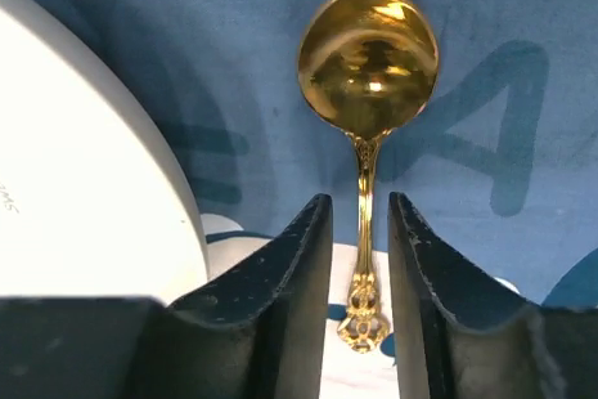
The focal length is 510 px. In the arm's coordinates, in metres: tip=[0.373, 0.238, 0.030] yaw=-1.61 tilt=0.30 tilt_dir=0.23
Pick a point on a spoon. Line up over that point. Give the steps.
Spoon: pixel (367, 55)
Going straight down, the gripper lands at: (360, 190)
Error right in the image ≈ 0.002 m
Error up in the image ≈ 0.048 m
Image right, in the arm's axes = (cos(yaw), sin(yaw)) = (cos(-1.61), sin(-1.61)) = (-0.039, -0.999)
Image up, in the arm's axes = (-sin(yaw), cos(yaw)) = (0.999, -0.039)
Move = error right × image right + error up × image up = 0.002 × (-0.039, -0.999) + 0.048 × (0.999, -0.039) = (0.048, -0.004) m
New position = tip + move = (0.373, 0.238) + (0.048, -0.004) = (0.421, 0.234) m
Length of the move = √(0.048² + (-0.004)²) = 0.048 m
Already lined up (within 0.02 m)? 0.048 ≥ 0.02, so no
